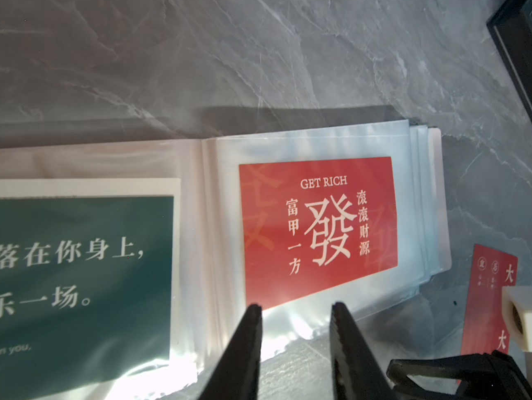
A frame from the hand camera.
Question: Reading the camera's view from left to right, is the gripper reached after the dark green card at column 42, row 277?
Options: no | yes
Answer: yes

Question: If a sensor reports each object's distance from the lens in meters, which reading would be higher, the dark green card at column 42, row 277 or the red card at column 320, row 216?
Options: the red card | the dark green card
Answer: the red card

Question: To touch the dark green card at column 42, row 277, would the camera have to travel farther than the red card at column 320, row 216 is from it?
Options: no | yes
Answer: no

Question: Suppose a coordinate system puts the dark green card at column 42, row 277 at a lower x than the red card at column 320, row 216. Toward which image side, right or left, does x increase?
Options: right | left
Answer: right

